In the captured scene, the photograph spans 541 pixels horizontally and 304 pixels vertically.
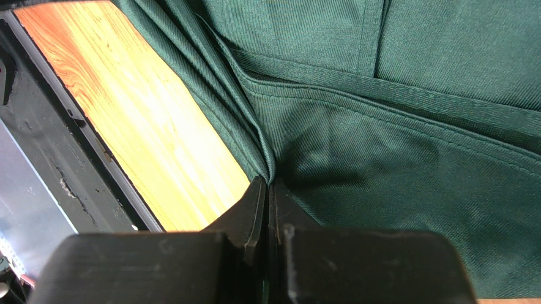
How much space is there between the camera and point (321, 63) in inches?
5.04

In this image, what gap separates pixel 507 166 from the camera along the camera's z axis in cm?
10.2

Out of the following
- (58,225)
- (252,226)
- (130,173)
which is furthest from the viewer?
(58,225)

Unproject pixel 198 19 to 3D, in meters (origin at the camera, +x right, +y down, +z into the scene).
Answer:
(-0.037, -0.071, 0.147)

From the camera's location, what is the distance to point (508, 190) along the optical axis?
0.341 ft

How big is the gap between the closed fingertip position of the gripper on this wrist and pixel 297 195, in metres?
0.019

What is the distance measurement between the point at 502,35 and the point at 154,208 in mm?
246

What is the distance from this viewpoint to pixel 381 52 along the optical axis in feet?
0.377

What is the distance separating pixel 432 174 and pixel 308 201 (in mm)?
61

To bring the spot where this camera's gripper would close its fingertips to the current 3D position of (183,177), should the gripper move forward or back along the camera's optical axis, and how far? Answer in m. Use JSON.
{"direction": "forward", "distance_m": 0.052}

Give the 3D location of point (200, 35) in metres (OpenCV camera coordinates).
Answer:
(-0.035, -0.062, 0.145)

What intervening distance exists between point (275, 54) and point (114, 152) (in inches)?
7.09

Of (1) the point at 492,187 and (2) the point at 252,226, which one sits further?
(1) the point at 492,187

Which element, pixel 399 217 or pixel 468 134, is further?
pixel 399 217

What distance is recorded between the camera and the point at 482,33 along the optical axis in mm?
95

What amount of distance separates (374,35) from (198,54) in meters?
0.090

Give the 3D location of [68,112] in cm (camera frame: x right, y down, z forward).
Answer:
(-20.1, -4.0, 27.3)

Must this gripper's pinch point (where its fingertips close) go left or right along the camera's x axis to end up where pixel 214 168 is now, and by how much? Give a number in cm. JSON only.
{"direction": "left", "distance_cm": 3.4}

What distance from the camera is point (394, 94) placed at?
0.116 metres

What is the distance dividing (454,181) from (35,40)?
1.116 ft

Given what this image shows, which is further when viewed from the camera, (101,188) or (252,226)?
(101,188)

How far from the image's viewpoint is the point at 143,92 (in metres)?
0.194

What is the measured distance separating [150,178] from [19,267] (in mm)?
552

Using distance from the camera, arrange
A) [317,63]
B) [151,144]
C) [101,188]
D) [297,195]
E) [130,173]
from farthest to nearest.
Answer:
[101,188] → [130,173] → [151,144] → [297,195] → [317,63]

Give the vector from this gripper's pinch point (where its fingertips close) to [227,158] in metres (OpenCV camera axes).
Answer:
(-0.024, -0.013, 0.023)

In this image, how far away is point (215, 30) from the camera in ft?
0.486

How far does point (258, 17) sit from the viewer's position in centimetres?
13.3
